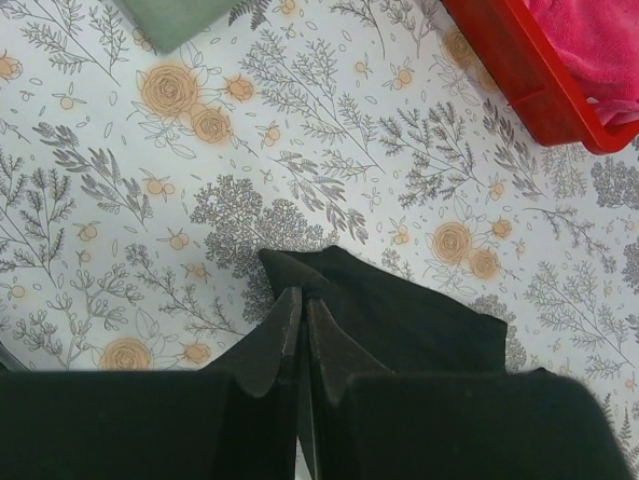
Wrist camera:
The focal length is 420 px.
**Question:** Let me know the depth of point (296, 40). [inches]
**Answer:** I'd estimate 14.1 in.

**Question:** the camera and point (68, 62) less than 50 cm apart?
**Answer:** yes

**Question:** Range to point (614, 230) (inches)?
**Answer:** About 17.6 in from the camera.

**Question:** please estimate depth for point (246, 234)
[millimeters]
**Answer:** Depth: 352 mm.

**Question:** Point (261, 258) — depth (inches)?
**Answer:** 13.8 in, roughly.

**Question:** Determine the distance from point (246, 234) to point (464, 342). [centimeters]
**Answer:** Best guess: 22.5 cm.

